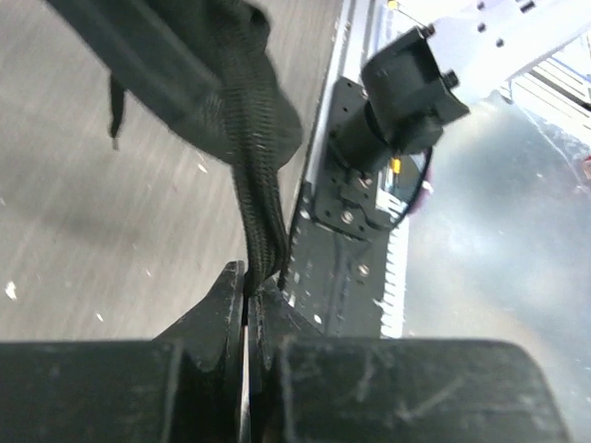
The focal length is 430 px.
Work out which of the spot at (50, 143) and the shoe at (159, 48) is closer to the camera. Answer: The shoe at (159, 48)
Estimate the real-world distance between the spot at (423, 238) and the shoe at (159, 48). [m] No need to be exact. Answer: Roughly 0.40m
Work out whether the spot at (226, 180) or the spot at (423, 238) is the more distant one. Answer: The spot at (423, 238)
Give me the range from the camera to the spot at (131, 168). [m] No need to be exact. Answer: Roughly 0.36m
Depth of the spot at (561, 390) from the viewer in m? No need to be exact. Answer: Roughly 0.51m
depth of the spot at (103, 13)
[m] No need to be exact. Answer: Roughly 0.14m
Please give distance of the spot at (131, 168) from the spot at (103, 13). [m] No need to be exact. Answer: Roughly 0.23m
